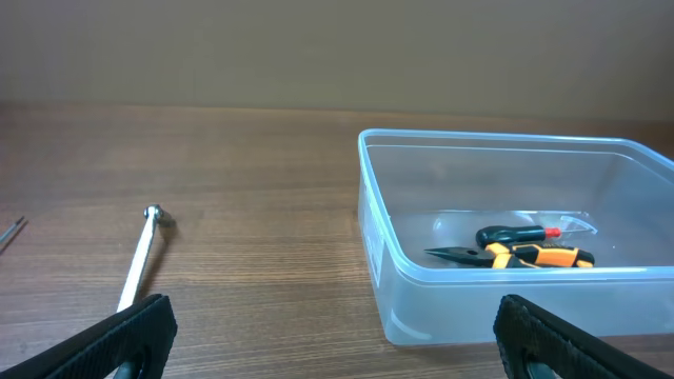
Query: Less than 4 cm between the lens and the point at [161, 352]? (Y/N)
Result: N
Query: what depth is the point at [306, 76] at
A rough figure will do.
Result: Roughly 57 cm from the viewpoint.
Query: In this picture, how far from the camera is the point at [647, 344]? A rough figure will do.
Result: I'd say 28 cm.
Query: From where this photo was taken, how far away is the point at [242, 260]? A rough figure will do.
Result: It's 32 cm away.
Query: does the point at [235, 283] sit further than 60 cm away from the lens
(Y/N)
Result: N
